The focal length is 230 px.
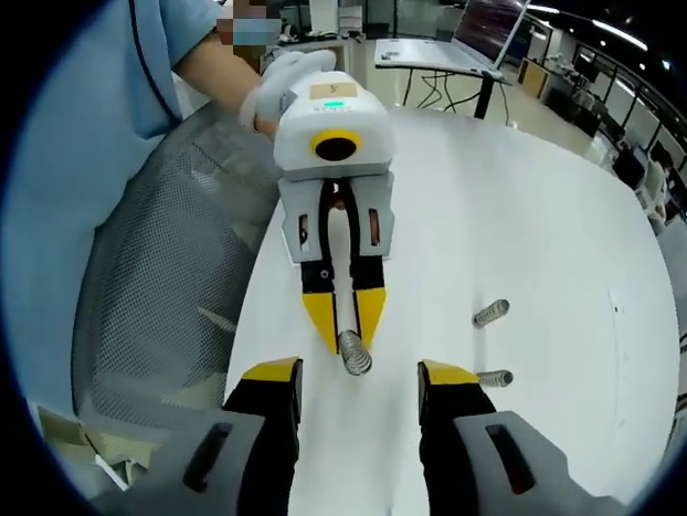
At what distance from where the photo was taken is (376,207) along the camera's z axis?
16.0 centimetres

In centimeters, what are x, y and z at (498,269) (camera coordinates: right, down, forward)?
(19.2, 1.3, 24.4)

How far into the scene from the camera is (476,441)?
40 millimetres

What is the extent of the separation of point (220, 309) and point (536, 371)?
15.51 inches

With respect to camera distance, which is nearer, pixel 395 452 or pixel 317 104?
pixel 317 104

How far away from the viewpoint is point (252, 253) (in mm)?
328

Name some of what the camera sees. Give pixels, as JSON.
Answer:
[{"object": "mesh chair", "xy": [169, 290]}]

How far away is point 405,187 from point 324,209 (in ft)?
0.648

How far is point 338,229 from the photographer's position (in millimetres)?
293

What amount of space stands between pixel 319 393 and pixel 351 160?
0.203 m

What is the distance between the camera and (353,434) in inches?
6.92

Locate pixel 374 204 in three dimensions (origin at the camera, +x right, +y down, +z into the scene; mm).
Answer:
(22, -37, 160)

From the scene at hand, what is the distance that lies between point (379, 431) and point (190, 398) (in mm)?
207

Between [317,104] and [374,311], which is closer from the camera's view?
[317,104]

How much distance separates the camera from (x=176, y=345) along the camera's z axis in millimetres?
199

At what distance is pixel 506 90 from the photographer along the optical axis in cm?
238.1

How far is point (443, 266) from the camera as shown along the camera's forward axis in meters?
0.254

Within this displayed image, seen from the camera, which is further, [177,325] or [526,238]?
[526,238]
